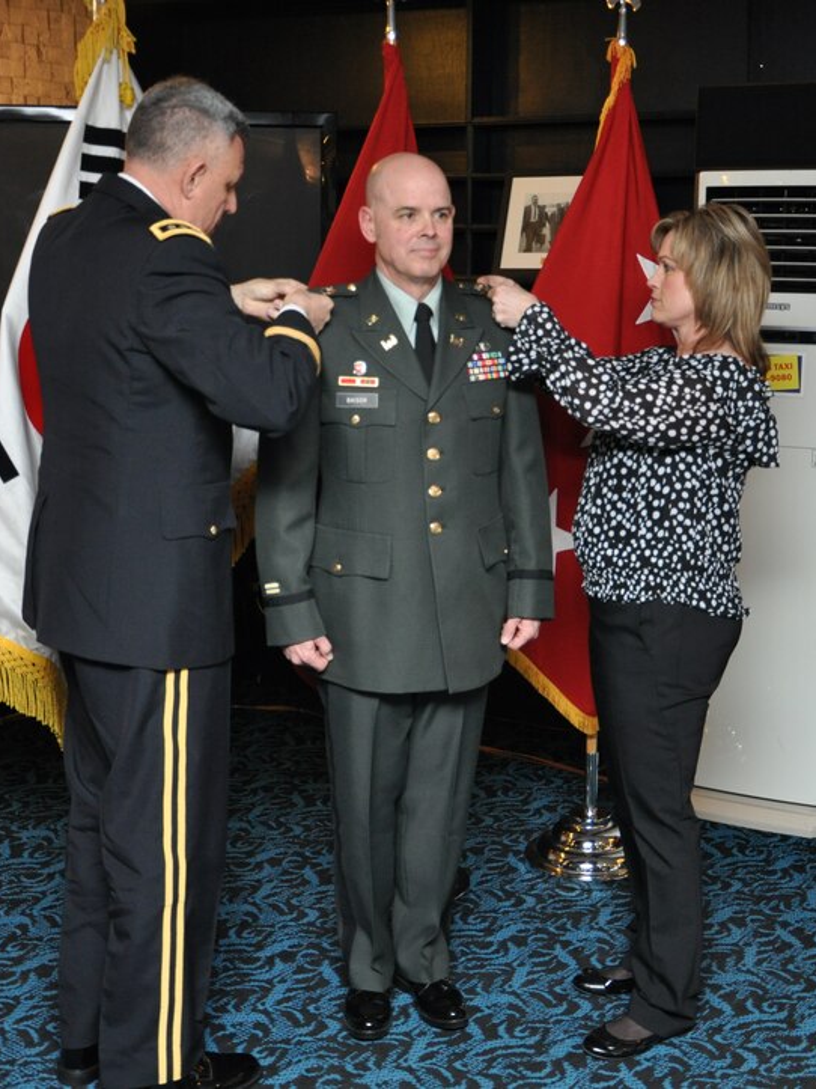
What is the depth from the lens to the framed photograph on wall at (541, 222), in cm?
462.1
